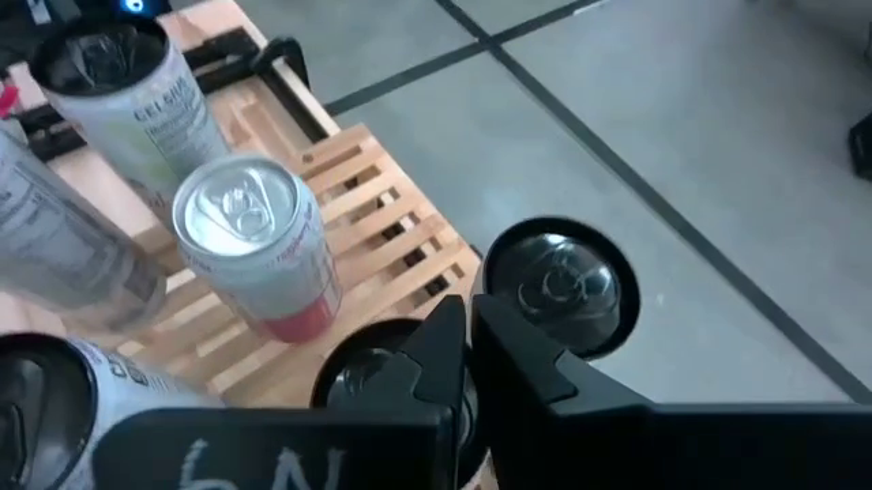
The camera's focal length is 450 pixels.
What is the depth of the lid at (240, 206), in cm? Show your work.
Actual size ≈ 5.4 cm
Opposite edges: (173, 206), (296, 206)
Apparent size = 296 − 173 = 123 px
Depth = focal length × actual size ÷ apparent size = 450 × 5.4 ÷ 123 = 19.8 cm
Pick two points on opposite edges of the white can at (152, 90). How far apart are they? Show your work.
Actual size ≈ 5.6 cm
Opposite edges: (93, 146), (184, 60)
Apparent size = √((184 − 93)² + (146 − 60)²) = 125 px
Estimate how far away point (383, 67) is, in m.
1.84
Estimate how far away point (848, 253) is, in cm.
153.1
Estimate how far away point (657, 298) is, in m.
1.41
